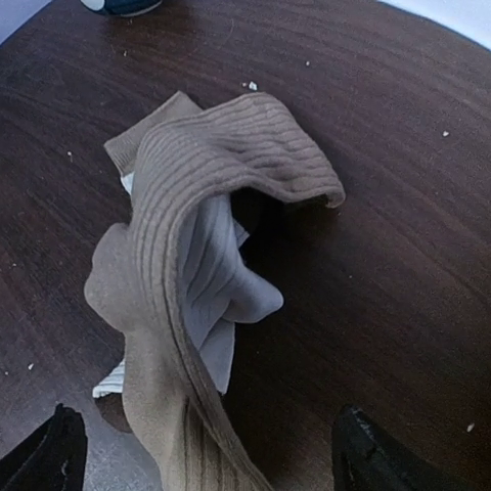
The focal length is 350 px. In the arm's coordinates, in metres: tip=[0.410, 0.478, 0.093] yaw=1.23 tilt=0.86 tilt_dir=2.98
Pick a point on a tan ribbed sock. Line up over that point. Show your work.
Tan ribbed sock: at (248, 142)
Spot straight below the gripper: (217, 423)
Offset right in the picture ≈ 0.018 m
Offset up in the picture ≈ 0.118 m
Picture right, in the arm's axes = (cos(yaw), sin(yaw)) = (cos(1.23), sin(1.23)) = (0.334, 0.942)
Picture up, in the arm's axes = (-sin(yaw), cos(yaw)) = (-0.942, 0.334)
Move = offset right · picture right + offset up · picture up = 0.018 · (0.334, 0.942) + 0.118 · (-0.942, 0.334) = (-0.105, 0.056) m
Target = tip + move = (0.410, 0.478) + (-0.105, 0.056) = (0.305, 0.534) m
Length of the move = √((-0.105)² + 0.056²) = 0.119 m
Lined up already (within 0.02 m)? 0.119 ≥ 0.02, so no
